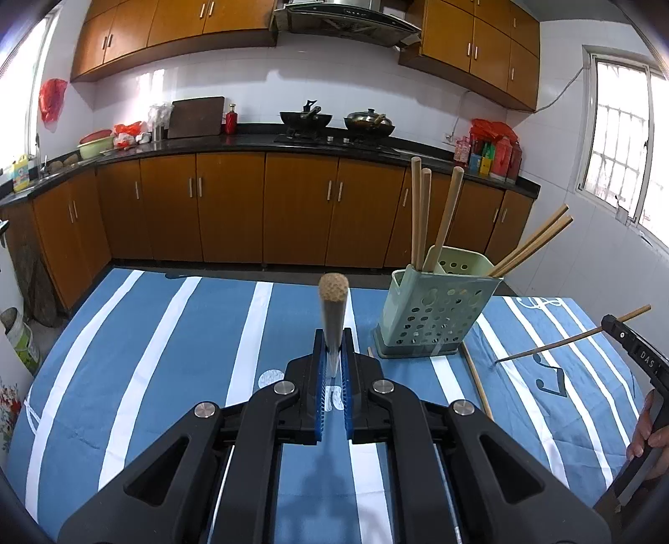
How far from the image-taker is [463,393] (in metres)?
0.28

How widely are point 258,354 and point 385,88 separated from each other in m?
1.93

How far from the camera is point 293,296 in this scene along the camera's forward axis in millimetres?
412

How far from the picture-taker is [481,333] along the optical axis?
392mm

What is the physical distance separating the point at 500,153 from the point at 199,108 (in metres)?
2.20

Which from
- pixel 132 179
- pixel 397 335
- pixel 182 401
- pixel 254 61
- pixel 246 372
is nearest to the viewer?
pixel 182 401

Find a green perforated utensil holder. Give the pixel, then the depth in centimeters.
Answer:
(439, 312), 29.2 centimeters

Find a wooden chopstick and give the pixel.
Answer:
(333, 310)

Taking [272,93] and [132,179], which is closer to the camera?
[132,179]

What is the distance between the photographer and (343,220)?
144.3cm

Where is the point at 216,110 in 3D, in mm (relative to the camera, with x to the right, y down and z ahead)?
(-805, -1106, 1387)

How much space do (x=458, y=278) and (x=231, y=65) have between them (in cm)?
195.2

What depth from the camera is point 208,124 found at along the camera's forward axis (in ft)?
4.65

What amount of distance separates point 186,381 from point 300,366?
240 millimetres

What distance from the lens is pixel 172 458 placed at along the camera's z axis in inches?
1.74

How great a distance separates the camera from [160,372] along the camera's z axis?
0.809 ft

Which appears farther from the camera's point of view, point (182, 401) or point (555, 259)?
point (555, 259)

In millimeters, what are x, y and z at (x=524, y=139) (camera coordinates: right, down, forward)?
(1591, -1107, 1499)

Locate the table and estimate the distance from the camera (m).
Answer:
[146,356], 0.258 m

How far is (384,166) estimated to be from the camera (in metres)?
1.30
